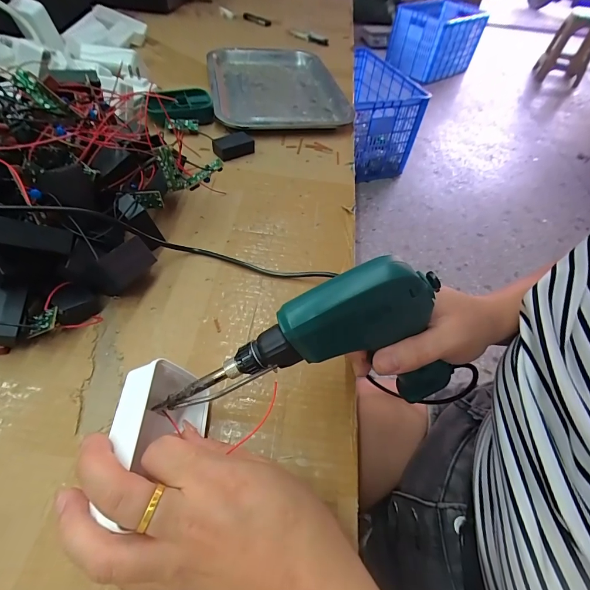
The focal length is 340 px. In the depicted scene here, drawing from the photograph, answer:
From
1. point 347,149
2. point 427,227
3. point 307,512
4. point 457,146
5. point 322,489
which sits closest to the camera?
point 307,512

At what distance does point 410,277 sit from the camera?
191 mm

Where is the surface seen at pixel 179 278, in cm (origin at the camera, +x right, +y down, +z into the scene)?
(-10.8, -1.6, 31.9)

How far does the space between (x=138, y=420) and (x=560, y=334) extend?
262 mm

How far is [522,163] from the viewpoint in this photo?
7.620 ft

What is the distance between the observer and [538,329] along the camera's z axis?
227mm

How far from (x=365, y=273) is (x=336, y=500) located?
0.474ft

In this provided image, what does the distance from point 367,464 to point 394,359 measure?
21.8 centimetres

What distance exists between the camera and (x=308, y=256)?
35.2 centimetres

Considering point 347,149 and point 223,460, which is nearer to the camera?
point 223,460

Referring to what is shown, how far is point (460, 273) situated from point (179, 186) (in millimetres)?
1483

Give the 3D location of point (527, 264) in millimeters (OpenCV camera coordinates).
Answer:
(1121, -146, 1646)

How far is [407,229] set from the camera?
1.722m

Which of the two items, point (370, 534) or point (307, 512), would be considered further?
point (370, 534)

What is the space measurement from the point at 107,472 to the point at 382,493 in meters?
0.315

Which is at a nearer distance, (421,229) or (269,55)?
(269,55)

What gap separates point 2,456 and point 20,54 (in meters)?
0.465

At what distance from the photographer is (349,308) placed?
0.190 metres

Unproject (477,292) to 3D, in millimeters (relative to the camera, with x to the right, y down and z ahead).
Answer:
(787, -9, 1472)

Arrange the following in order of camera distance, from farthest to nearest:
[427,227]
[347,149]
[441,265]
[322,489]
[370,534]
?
1. [427,227]
2. [441,265]
3. [347,149]
4. [370,534]
5. [322,489]

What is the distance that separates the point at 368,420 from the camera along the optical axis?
0.386m

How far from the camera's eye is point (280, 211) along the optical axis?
15.32 inches

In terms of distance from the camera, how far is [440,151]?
2361 millimetres
